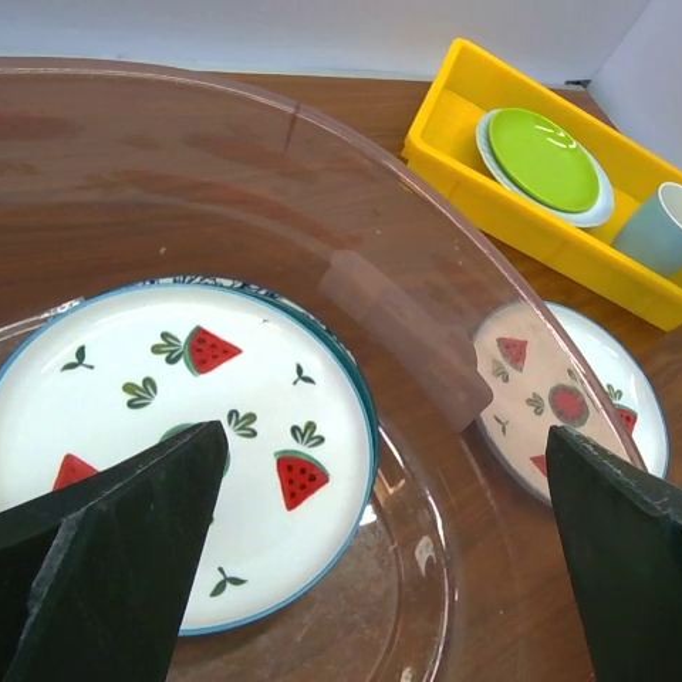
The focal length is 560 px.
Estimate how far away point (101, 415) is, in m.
0.298
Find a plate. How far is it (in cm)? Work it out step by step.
Location: (141, 363)
Edges: (22, 343), (350, 538)
Size in the image = sqrt((350 - 22)**2 + (538 - 343)**2) = 382 px
Physical size ~ 20.5 cm
Depth = focal length * physical size / size in the image = 560 * 20.5 / 382 = 30.1 cm
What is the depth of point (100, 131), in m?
0.286
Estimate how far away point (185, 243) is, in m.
0.424
